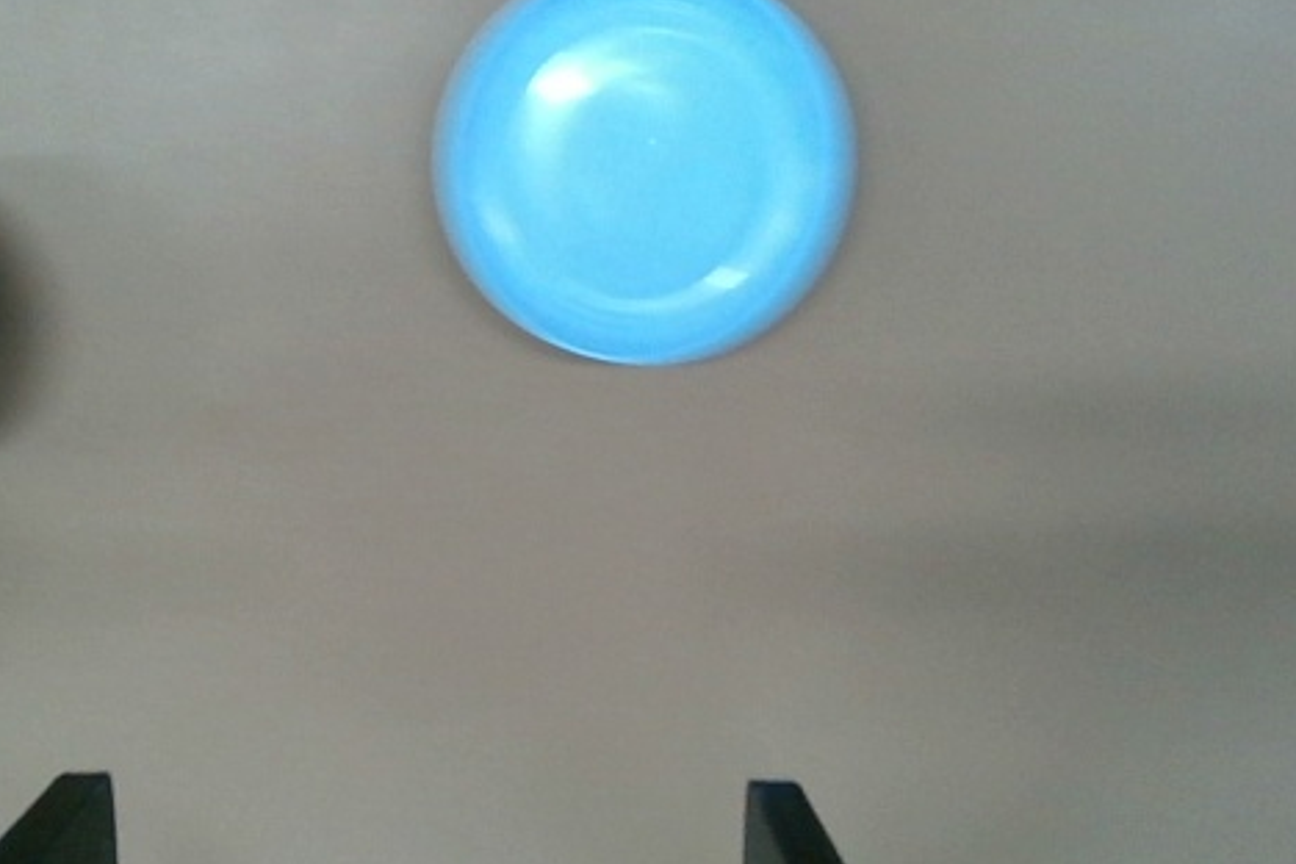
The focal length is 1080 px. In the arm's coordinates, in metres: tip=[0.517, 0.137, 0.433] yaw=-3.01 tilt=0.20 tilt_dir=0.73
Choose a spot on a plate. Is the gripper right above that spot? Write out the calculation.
Plate: at (643, 126)
Going straight down, the gripper lands at: (609, 351)
Error right in the image ~ 0.016 m
Error up in the image ~ 0.114 m
Image right, in the arm's axes = (cos(yaw), sin(yaw)) = (cos(-3.01), sin(-3.01)) = (-0.991, -0.131)
Image up, in the arm's axes = (-sin(yaw), cos(yaw)) = (0.131, -0.991)
Move = error right * image right + error up * image up = 0.016 * (-0.991, -0.131) + 0.114 * (0.131, -0.991) = (-0.001, -0.115) m
New position = tip + move = (0.517, 0.137) + (-0.001, -0.115) = (0.516, 0.022) m
Distance to move = sqrt((-0.001)**2 + (-0.115)**2) = 0.115 m
Lined up (within 0.02 m)? 0.115 >= 0.02, so no
